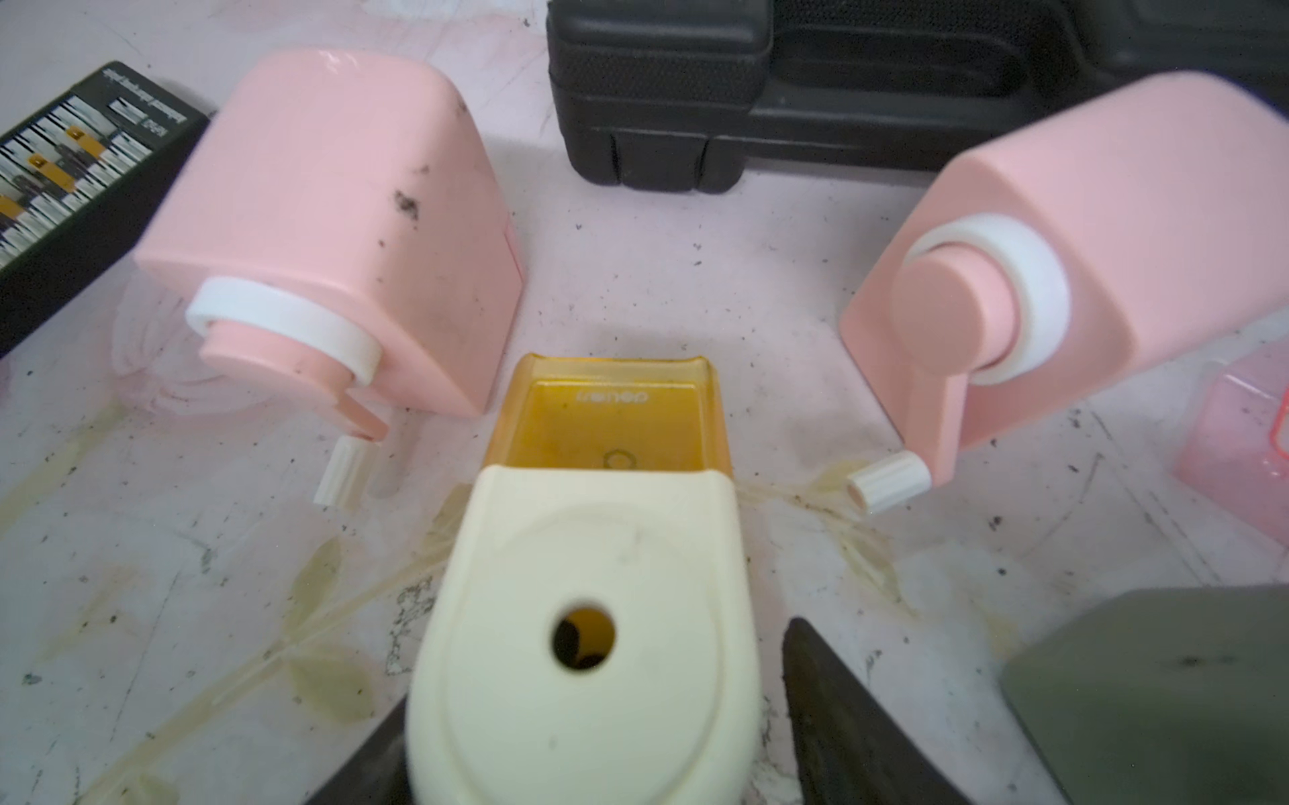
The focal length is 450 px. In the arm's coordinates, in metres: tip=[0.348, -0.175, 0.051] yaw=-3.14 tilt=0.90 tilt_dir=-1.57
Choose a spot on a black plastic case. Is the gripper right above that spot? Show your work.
Black plastic case: at (695, 85)
Spot straight below the gripper: (636, 646)
Error right in the image ≈ 0.018 m
Error up in the image ≈ 0.148 m
Image right, in the arm's axes = (cos(yaw), sin(yaw)) = (cos(-3.14), sin(-3.14)) = (-1.000, -0.002)
Image up, in the arm's axes = (-sin(yaw), cos(yaw)) = (0.002, -1.000)
Move = error right · image right + error up · image up = 0.018 · (-1.000, -0.002) + 0.148 · (0.002, -1.000) = (-0.018, -0.148) m
Target = tip + move = (0.348, -0.175) + (-0.018, -0.148) = (0.330, -0.323) m
Distance to move = √((-0.018)² + (-0.148)²) = 0.149 m
Lined up (within 0.02 m)? 0.149 ≥ 0.02, so no
